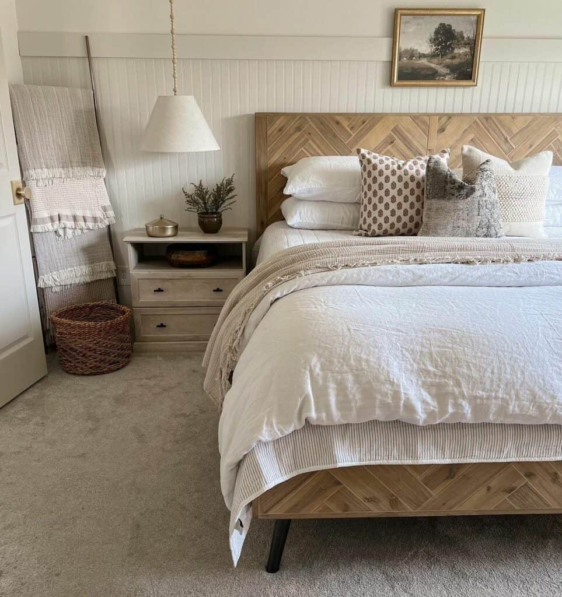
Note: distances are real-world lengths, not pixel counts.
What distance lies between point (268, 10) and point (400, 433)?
2.56 m

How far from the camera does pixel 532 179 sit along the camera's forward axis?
103 inches

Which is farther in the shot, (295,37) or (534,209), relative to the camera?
(295,37)

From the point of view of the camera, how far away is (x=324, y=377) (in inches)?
53.1

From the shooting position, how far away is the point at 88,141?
3.09m

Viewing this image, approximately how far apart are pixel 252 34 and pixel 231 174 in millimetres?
767

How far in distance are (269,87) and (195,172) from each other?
644 mm

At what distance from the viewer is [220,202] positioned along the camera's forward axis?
126 inches

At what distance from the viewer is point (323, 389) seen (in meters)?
1.34

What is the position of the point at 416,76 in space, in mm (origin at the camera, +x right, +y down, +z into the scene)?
(765, -1258, 3152)

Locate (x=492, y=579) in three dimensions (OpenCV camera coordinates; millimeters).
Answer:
(581, 773, 1530)

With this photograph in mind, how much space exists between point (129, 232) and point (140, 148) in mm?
561

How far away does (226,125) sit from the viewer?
323cm

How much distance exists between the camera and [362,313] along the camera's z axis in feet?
4.87

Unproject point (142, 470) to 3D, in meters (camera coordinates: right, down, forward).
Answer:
(-0.51, 0.63, 2.03)

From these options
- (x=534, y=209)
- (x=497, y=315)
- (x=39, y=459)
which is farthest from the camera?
(x=534, y=209)

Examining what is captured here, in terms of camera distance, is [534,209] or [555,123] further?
[555,123]

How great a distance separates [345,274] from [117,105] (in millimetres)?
2102

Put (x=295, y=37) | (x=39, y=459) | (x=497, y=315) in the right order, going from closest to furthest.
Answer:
(x=497, y=315), (x=39, y=459), (x=295, y=37)

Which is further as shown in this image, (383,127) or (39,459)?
(383,127)

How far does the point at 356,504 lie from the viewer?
1451 millimetres

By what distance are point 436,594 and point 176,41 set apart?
2.88 metres

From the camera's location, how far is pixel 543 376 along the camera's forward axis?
4.47 feet
